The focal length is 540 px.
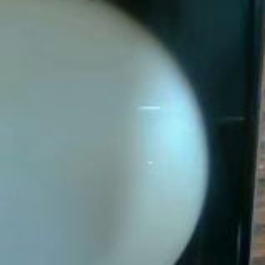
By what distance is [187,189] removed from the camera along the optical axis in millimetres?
85

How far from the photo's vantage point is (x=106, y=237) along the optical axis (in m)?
0.08

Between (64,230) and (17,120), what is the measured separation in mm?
19

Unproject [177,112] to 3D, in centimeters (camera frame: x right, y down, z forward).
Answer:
(0.6, -0.3, 8.2)

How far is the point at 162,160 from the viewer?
0.271 ft

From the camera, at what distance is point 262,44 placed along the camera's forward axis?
3.33 inches

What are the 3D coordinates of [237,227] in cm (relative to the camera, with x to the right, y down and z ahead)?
(1.7, 1.5, 9.0)

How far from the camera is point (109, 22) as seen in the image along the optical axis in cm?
7.6

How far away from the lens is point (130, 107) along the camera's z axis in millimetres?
80

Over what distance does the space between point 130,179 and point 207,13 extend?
2.6 cm

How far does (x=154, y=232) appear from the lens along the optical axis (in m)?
0.09

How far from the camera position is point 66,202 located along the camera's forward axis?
0.08 meters

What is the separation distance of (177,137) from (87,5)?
23mm

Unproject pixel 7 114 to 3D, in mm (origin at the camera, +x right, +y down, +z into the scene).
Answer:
(-18, -3, 76)

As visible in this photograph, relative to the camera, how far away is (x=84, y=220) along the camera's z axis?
0.08m

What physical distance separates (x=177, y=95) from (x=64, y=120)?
0.02m

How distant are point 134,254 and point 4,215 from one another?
0.02 metres

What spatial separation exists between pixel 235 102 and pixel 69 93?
0.083ft
